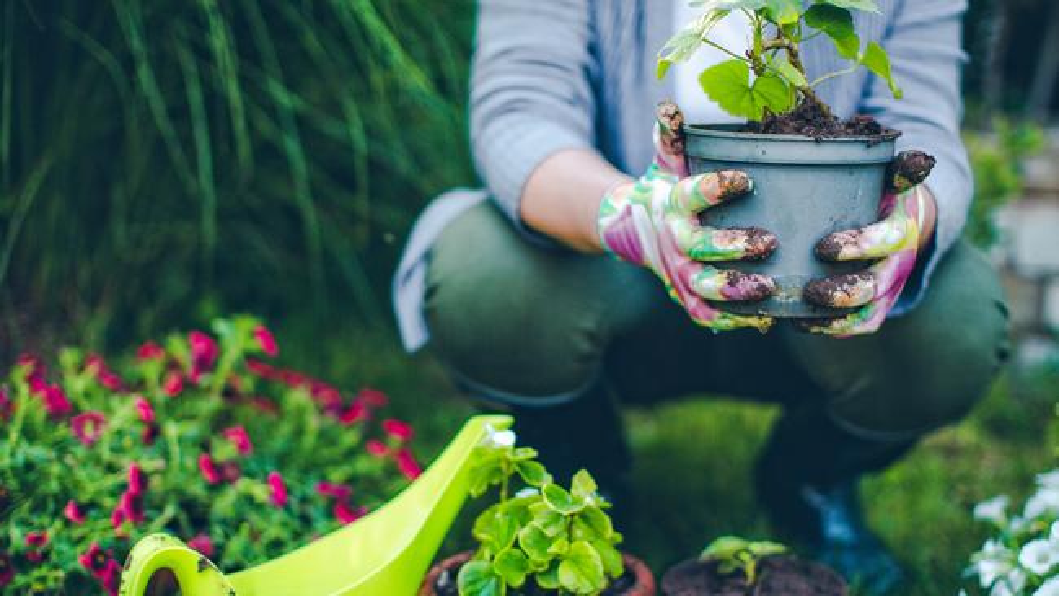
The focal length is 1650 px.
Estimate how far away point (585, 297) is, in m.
1.444
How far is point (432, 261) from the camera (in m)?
1.499
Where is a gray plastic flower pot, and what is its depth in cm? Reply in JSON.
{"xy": [792, 202], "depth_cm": 113.5}
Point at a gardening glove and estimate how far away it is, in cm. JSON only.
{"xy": [680, 233], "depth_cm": 116.2}
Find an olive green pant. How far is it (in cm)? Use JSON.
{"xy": [665, 355], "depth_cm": 154.7}
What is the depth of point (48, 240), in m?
1.791
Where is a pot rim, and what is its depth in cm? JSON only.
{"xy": [781, 137], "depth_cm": 110.9}
